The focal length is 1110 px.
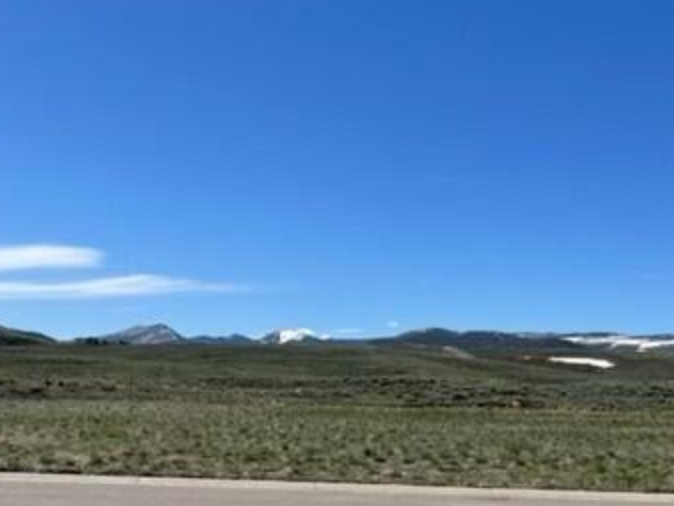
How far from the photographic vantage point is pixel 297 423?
34199mm

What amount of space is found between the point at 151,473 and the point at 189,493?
2631mm

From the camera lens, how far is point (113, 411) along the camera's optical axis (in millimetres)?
39571

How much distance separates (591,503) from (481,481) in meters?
2.77

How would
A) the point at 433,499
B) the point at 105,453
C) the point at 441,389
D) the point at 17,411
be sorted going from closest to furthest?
the point at 433,499 < the point at 105,453 < the point at 17,411 < the point at 441,389

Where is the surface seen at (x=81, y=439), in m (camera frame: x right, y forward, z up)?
(-5.55, 23.76, -4.04)

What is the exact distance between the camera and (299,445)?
24208 millimetres

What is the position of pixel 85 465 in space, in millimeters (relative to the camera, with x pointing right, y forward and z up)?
(-4272, 18551, -3596)

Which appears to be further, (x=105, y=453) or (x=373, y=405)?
(x=373, y=405)

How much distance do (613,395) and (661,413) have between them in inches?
744

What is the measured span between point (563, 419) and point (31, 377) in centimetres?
4714

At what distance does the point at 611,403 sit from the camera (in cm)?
6086

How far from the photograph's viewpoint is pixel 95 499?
14566mm

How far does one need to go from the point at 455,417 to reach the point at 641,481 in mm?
24757

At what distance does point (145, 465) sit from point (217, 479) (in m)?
1.87

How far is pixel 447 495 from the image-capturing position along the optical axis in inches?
634

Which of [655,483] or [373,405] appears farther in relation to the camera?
[373,405]

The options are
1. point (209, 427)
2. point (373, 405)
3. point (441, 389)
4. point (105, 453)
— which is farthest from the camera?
point (441, 389)

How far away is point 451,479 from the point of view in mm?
18132

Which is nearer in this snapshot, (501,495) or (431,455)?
(501,495)

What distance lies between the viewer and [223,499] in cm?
1487

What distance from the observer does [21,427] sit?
27.8 m

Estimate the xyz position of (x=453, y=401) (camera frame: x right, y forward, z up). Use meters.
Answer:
(6.31, 60.41, -8.08)
